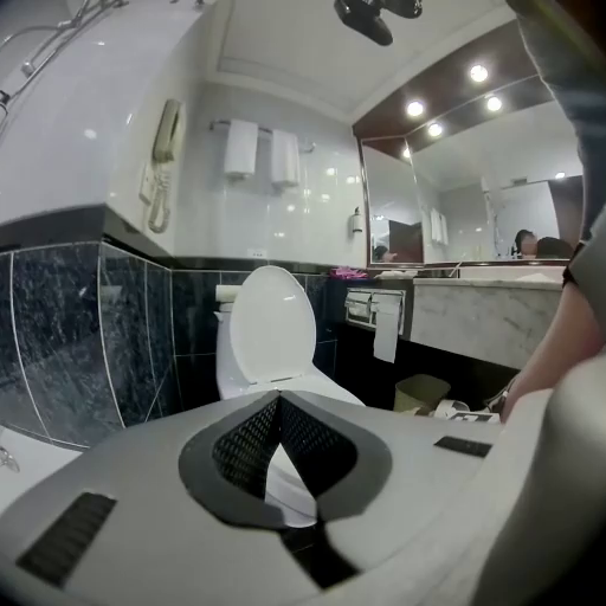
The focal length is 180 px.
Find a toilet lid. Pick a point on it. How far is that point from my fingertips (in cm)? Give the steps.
Where the fingertips would meet: at (291, 383), depth ~ 11.0 cm
Toilet lid: at (274, 329), depth ~ 69.2 cm
Forward = object depth - fingertip depth = 69.2 - 11.0 = 58.2 cm
Right of the fingertips ~ -2.7 cm
Down from the fingertips ~ 5.7 cm
Distance = sqrt(forward**2 + right**2 + down**2) = sqrt(58.2**2 + (-2.7)**2 + 5.7**2) = 58.5 cm
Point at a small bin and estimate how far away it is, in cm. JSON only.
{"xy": [420, 392], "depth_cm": 75.1}
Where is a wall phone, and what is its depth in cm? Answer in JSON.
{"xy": [158, 171], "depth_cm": 37.1}
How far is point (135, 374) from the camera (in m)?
0.327
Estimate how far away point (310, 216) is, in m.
0.965
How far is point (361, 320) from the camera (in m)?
0.784
